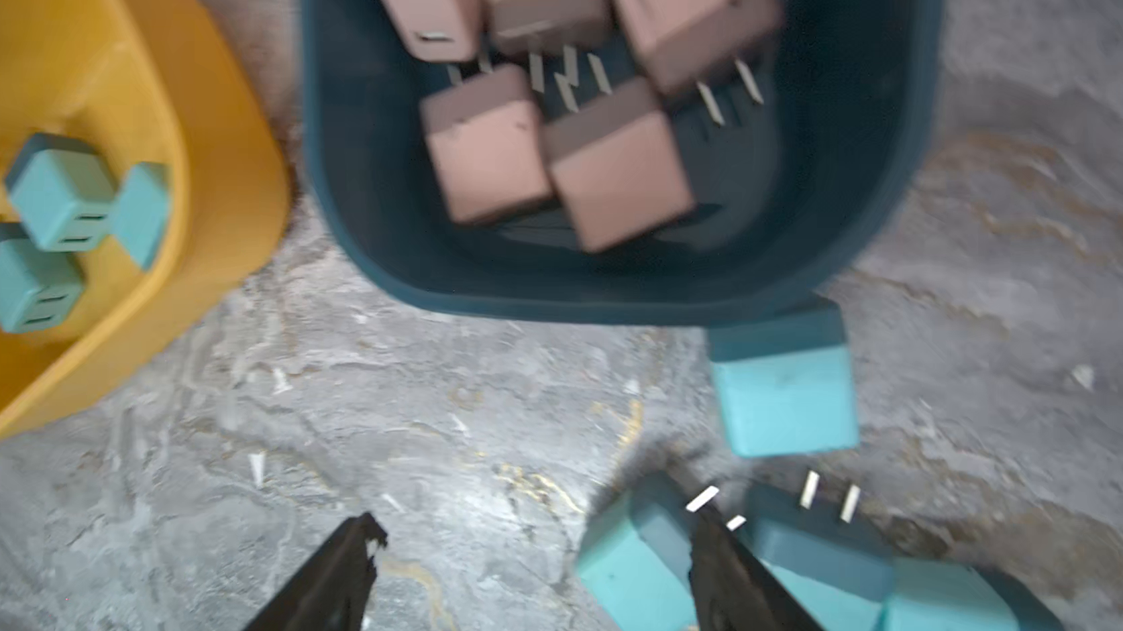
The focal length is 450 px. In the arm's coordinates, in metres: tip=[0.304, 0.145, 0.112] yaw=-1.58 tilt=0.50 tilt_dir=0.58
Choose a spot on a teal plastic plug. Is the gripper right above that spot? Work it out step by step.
Teal plastic plug: at (60, 188)
Where the gripper would land: (610, 403)
Error right in the image ~ -0.279 m
Error up in the image ~ 0.091 m
Image right, in the arm's axes = (cos(yaw), sin(yaw)) = (cos(-1.58), sin(-1.58)) = (-0.009, -1.000)
Image up, in the arm's axes = (-sin(yaw), cos(yaw)) = (1.000, -0.009)
Move = error right * image right + error up * image up = -0.279 * (-0.009, -1.000) + 0.091 * (1.000, -0.009) = (0.094, 0.278) m
Target = tip + move = (0.304, 0.145) + (0.094, 0.278) = (0.398, 0.423) m
Distance to move = sqrt(0.094**2 + 0.278**2) = 0.293 m
Lined up (within 0.02 m)? 0.293 >= 0.02, so no
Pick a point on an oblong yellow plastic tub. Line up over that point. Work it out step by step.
Oblong yellow plastic tub: at (60, 43)
Where the gripper would land: (610, 403)
Error right in the image ~ -0.280 m
Error up in the image ~ 0.161 m
Image right, in the arm's axes = (cos(yaw), sin(yaw)) = (cos(-1.58), sin(-1.58)) = (-0.009, -1.000)
Image up, in the arm's axes = (-sin(yaw), cos(yaw)) = (1.000, -0.009)
Move = error right * image right + error up * image up = -0.280 * (-0.009, -1.000) + 0.161 * (1.000, -0.009) = (0.164, 0.279) m
Target = tip + move = (0.304, 0.145) + (0.164, 0.279) = (0.468, 0.424) m
Distance to move = sqrt(0.164**2 + 0.279**2) = 0.324 m
Lined up to begin with (within 0.02 m)? 0.324 >= 0.02, so no
